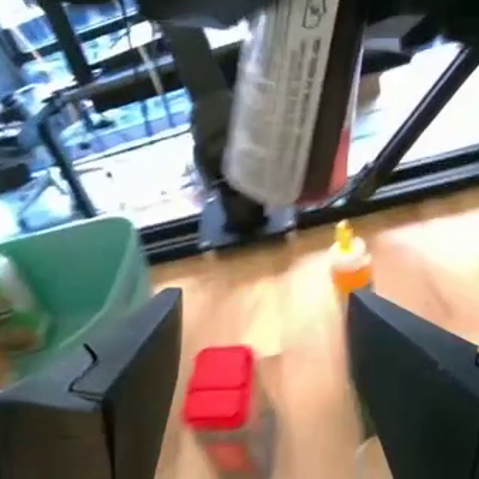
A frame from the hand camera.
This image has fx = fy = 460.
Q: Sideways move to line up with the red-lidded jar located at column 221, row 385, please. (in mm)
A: left 11 mm
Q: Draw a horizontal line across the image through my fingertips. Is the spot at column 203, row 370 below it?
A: yes
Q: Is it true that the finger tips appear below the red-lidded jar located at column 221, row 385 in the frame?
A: no
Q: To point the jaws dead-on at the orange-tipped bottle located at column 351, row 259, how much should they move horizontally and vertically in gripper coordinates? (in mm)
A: right 94 mm; down 95 mm
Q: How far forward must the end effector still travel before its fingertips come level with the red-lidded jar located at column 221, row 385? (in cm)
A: ~16.9 cm
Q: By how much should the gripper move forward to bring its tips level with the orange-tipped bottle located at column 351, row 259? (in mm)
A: ~247 mm
